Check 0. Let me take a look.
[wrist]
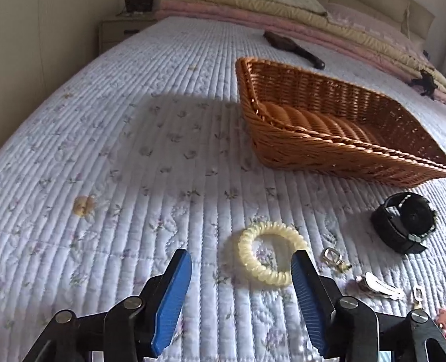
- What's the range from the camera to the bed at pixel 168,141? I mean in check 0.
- about 9.8 in
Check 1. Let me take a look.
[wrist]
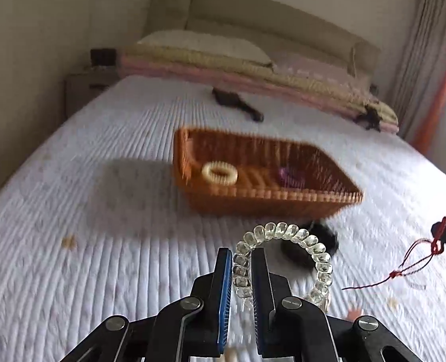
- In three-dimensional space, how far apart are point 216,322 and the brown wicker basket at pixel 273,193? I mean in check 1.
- about 9.2 in
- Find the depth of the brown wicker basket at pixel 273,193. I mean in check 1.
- about 11.6 in
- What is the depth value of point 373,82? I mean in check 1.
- about 75.2 in
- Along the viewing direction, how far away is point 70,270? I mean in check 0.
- about 5.5 in
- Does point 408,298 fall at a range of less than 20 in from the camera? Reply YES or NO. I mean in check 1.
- YES
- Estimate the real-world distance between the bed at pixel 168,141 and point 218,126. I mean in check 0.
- about 2.5 in
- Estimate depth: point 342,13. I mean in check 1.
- about 61.1 in
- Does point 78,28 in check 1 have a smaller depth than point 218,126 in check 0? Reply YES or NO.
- NO
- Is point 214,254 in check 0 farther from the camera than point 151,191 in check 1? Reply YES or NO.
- NO
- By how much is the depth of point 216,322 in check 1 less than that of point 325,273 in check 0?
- 3.8 in
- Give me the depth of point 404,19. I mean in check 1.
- about 59.4 in
